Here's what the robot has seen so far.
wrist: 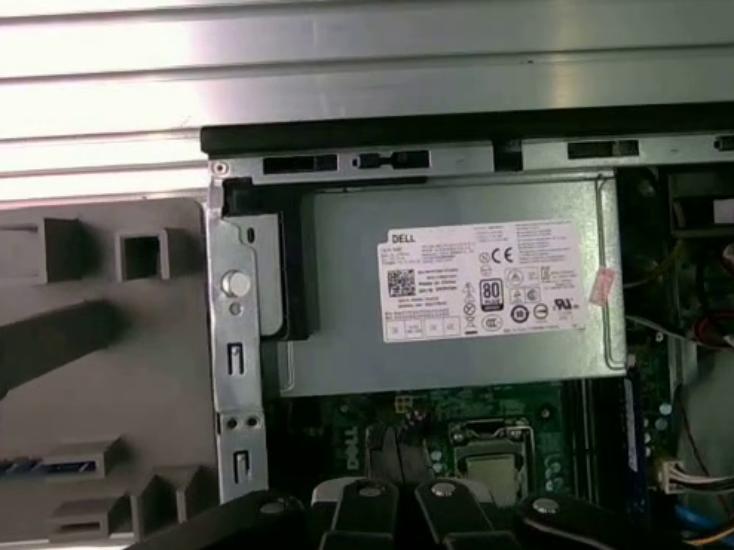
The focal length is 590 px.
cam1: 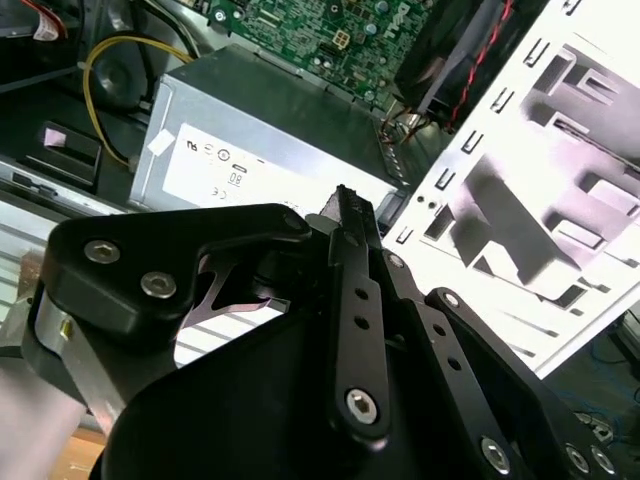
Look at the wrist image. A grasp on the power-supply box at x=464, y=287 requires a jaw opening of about 7.8 centimetres.
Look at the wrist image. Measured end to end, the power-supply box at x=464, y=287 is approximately 11.6 centimetres.
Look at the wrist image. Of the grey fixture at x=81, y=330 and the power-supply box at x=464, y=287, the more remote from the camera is the grey fixture.
